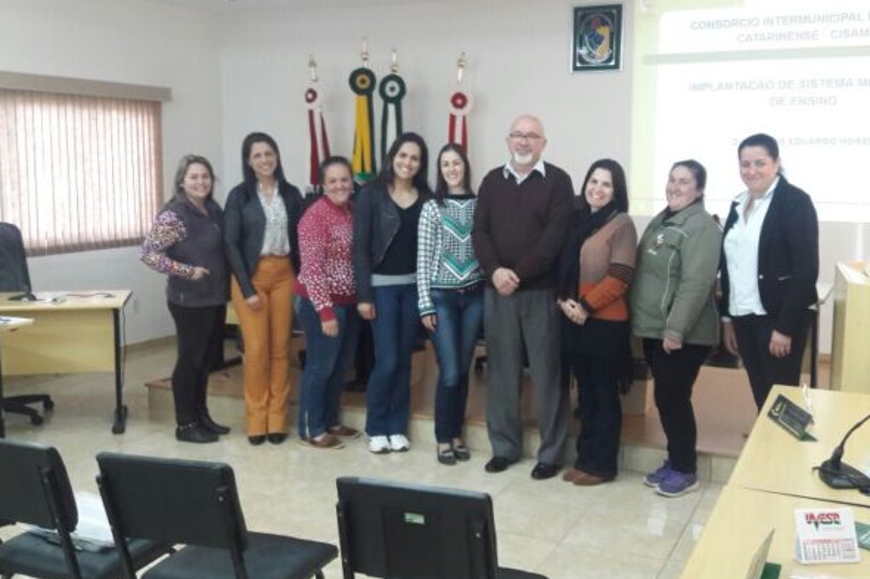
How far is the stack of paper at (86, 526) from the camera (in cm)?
226.2
